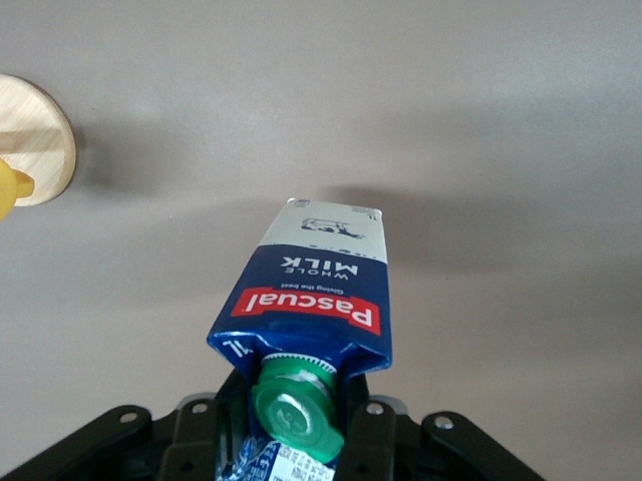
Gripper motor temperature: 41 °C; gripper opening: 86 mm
How far away from the viewer does the point at (x=96, y=267) sit? Around 438 mm.
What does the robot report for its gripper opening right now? The gripper opening is reported as 86 mm.
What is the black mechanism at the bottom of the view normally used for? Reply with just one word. Gripping
Distance of the green cap seen at (x=297, y=409) from the lens? Around 129 mm.
Give me the difference in range between the point at (x=129, y=221) and the point at (x=493, y=22), the first being farther. Around 72 mm deeper.
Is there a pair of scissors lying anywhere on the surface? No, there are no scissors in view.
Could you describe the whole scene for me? A black gripper at the bottom of the view is around a blue and white Pascual milk carton with a green cap, which appears upside down from this angle. The surface behind it is plain and greyish, with soft shadows. At the left edge, a round wooden piece and part of something yellow are partly visible.
What's the length of the vector from the green cap seen at (x=297, y=409) to the point at (x=59, y=51)? About 423 mm apart.
